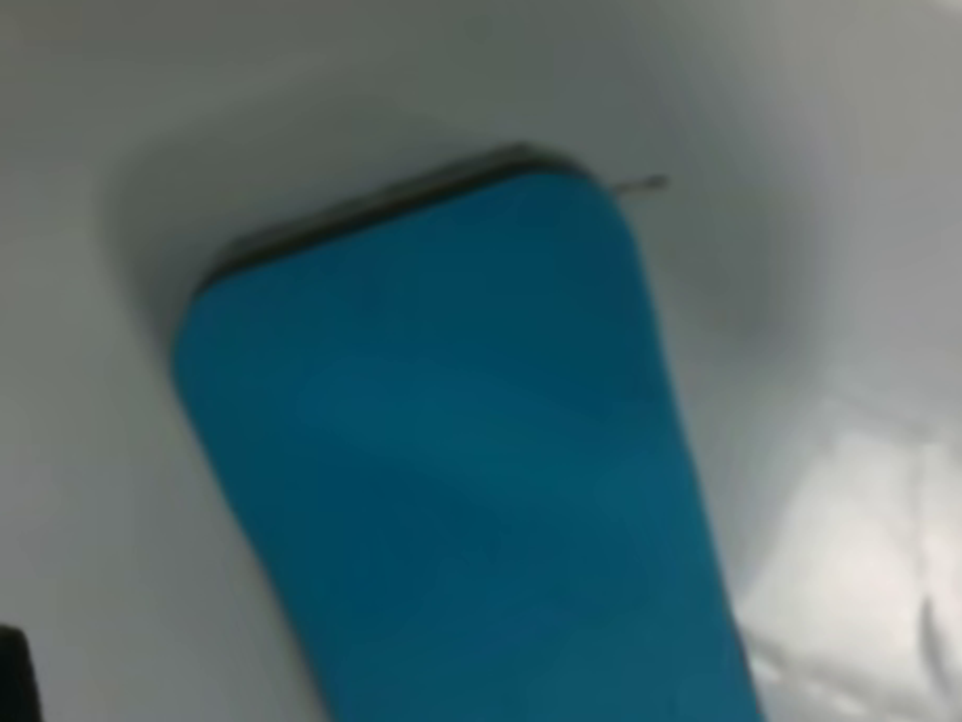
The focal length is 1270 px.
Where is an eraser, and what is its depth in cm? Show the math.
Pixel: (487, 539)
Edge pixels: (298, 637), (705, 522)
Apparent size = sqrt((705 - 298)^2 + (637 - 522)^2) = 423 px
Physical size: about 4.8 cm
Distance from the camera = focal length * physical size / apparent size = 1270 * 4.8 / 423 = 14.4 cm
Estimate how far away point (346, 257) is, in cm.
13.0
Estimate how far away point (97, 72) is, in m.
0.132
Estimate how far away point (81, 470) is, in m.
0.146
